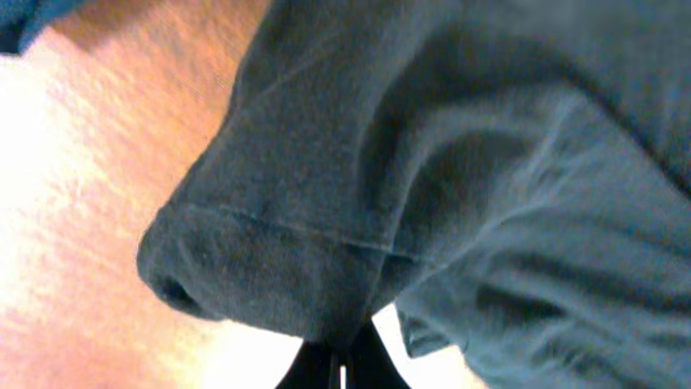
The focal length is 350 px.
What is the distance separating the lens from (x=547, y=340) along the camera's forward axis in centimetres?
21.8

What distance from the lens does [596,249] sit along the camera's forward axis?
0.689ft

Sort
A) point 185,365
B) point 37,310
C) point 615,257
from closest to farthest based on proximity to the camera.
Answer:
point 37,310
point 185,365
point 615,257

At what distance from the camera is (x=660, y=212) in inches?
8.03

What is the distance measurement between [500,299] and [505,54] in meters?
0.14

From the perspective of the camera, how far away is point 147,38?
0.457 ft

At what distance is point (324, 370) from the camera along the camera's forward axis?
0.198 ft

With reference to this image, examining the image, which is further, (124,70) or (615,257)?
(615,257)

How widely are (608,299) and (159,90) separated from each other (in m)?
0.27

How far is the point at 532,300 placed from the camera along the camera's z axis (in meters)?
0.21

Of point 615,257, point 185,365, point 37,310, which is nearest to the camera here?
point 37,310

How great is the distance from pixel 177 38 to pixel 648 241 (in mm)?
278

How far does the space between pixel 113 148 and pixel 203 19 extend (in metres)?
0.07

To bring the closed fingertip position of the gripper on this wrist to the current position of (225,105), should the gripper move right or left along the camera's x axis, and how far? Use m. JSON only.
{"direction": "left", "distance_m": 0.052}

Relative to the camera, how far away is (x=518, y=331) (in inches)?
8.12

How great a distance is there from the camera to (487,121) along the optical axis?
0.17m

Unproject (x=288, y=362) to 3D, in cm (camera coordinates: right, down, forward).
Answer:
(-3.4, 9.6, 20.0)

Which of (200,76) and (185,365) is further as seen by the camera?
(185,365)

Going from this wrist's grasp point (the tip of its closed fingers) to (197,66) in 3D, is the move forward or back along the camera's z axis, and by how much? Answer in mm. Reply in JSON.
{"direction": "forward", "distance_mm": 51}

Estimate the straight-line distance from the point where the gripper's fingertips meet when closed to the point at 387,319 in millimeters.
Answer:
119

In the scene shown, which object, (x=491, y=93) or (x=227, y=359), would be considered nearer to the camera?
(x=491, y=93)

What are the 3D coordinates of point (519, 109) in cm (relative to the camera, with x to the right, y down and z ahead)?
(8.3, -4.1, 16.8)

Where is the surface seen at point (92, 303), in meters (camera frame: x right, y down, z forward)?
(-0.123, 0.052, 0.167)

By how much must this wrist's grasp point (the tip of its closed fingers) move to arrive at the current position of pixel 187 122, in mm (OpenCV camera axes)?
(-69, -65, 56)

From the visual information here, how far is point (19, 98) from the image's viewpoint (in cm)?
13.7

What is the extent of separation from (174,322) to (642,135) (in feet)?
0.87

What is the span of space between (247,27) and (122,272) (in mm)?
127
